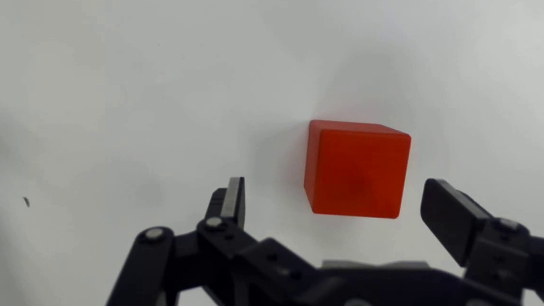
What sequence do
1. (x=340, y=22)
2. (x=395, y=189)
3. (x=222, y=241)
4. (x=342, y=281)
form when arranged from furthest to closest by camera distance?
(x=340, y=22) → (x=395, y=189) → (x=222, y=241) → (x=342, y=281)

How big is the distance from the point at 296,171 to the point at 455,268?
0.475 feet

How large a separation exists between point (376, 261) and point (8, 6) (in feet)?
1.015

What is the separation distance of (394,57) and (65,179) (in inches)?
9.64

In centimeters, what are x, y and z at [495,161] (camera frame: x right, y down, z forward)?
(15.9, 0.6, 23.5)

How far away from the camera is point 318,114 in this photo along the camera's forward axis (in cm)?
22.6

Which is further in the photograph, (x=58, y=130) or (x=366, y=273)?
(x=58, y=130)

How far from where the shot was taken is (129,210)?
0.783 ft

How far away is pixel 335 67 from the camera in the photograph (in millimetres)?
220

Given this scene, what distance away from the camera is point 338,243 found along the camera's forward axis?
0.809 feet

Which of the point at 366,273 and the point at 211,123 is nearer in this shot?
the point at 366,273

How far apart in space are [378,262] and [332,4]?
0.189 metres

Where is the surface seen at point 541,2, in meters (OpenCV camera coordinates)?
(0.175, -0.098, 0.213)

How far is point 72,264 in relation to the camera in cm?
24.7

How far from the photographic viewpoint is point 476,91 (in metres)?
0.224

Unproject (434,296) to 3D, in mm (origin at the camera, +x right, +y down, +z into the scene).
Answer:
(39, 35, 80)

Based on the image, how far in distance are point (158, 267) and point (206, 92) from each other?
150mm

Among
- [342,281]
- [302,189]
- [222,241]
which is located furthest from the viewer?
[302,189]

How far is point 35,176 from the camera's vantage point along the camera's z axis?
232 millimetres

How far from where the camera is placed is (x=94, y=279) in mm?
250

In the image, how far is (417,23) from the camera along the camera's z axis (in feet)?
0.703

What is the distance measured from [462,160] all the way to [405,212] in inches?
2.16

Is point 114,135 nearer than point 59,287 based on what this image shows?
Yes
